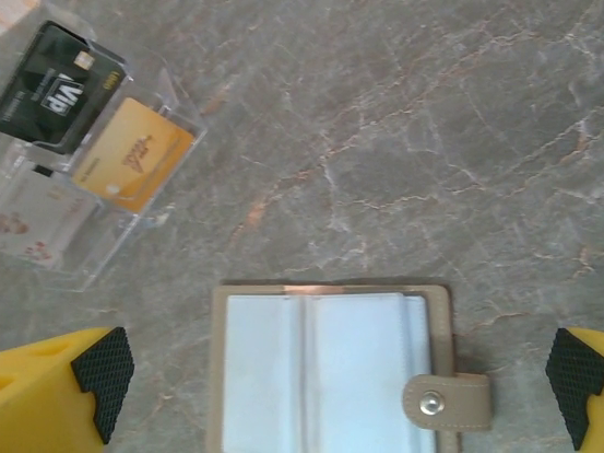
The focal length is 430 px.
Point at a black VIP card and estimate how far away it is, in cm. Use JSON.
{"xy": [64, 81], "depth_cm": 30.5}
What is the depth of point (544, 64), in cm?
20.5
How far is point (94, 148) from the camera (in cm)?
31.5
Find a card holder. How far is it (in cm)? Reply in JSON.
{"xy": [329, 370], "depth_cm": 22.9}
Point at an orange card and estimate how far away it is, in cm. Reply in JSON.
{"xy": [140, 147], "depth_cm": 32.2}
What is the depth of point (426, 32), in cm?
24.2
